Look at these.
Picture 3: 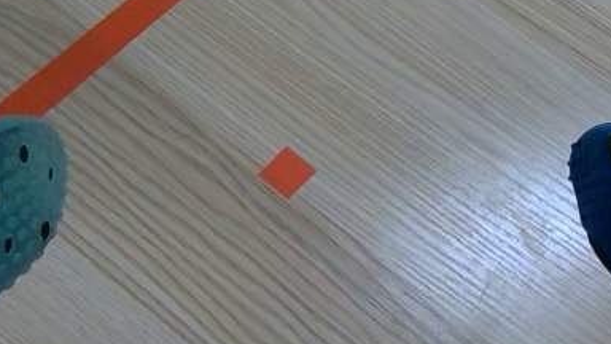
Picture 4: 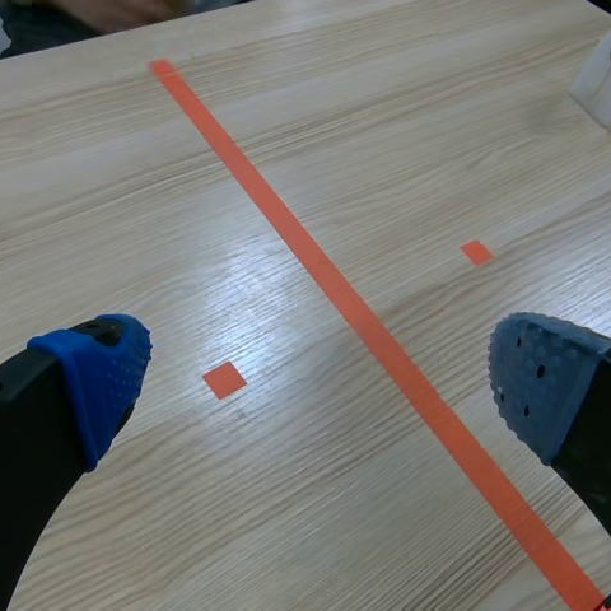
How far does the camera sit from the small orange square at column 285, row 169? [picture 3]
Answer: ~0.299 m.
